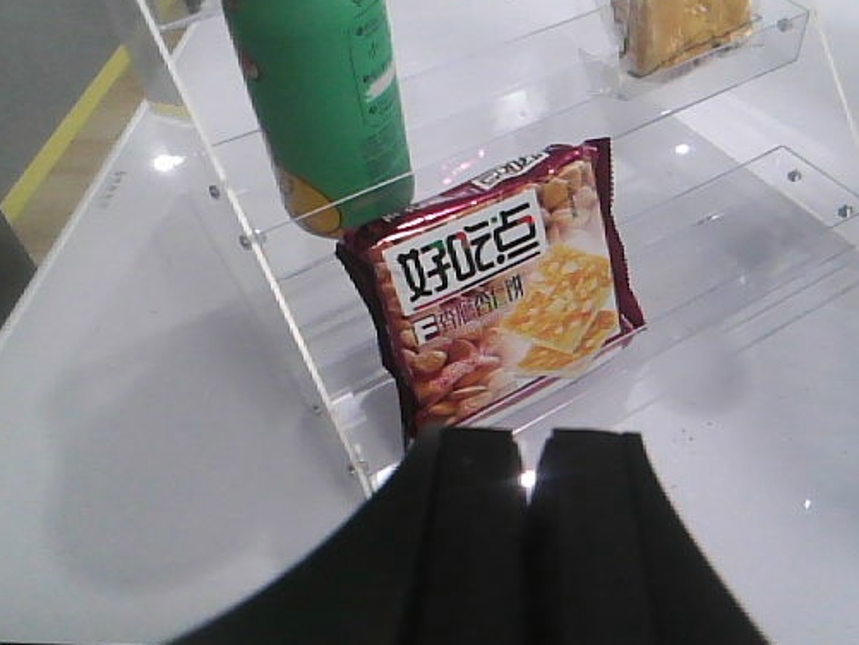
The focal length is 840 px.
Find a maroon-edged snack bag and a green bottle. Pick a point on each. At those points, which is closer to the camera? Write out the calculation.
Maroon-edged snack bag: pixel (494, 285), depth ≈ 40.3 cm
Green bottle: pixel (304, 11), depth ≈ 33.1 cm
Comparison: 33.1 < 40.3
Answer: green bottle
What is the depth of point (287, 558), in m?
0.41
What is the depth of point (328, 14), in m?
0.33
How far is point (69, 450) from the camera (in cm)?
45.5
